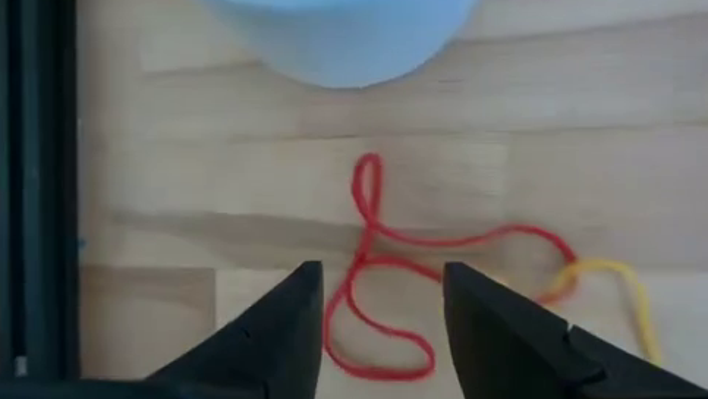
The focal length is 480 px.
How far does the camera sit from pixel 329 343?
0.169 metres

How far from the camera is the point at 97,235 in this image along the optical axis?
0.178 meters

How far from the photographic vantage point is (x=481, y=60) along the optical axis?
0.540 feet

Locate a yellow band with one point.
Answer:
(641, 307)

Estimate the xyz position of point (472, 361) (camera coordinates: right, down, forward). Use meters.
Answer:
(0.022, 0.030, 0.089)

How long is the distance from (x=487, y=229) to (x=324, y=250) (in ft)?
0.186

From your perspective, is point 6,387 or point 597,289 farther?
point 597,289

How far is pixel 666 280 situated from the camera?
0.520 ft

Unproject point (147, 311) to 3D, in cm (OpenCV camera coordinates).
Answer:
(-7.9, 4.3, 17.6)

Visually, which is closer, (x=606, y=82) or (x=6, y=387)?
(x=6, y=387)

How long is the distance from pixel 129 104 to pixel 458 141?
0.406 ft

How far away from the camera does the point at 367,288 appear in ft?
0.551

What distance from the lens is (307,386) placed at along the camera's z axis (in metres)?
0.083

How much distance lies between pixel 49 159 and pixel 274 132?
0.084 meters

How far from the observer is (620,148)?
0.526 ft

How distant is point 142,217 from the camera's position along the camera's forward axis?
0.177 m

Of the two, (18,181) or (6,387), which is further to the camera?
(18,181)

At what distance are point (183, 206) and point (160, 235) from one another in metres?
0.015

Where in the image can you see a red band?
[368, 248]
